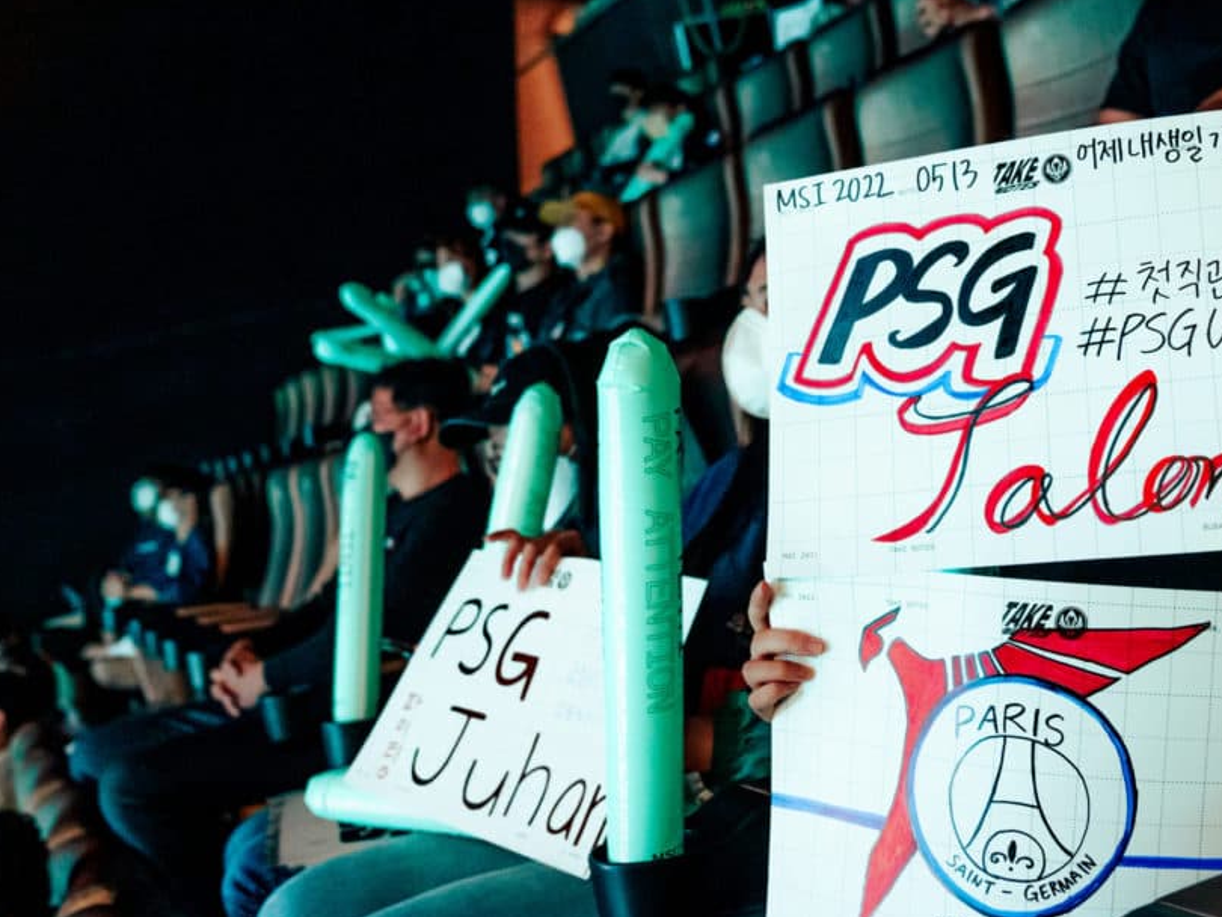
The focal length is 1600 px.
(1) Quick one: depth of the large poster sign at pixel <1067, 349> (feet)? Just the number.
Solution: 4.0
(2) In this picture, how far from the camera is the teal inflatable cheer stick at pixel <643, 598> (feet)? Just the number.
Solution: 4.3
